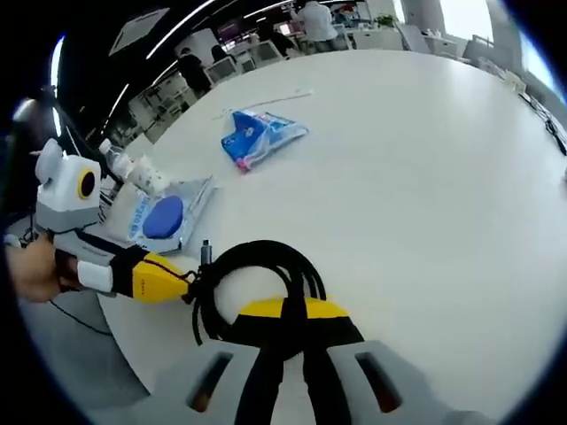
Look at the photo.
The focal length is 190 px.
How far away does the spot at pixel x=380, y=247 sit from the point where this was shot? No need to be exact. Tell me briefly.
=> Maybe 0.13 metres.
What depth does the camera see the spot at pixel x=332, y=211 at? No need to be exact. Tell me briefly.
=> Around 0.17 metres.
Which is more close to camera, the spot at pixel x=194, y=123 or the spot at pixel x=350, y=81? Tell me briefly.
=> Pretty sure it's the spot at pixel x=350, y=81.
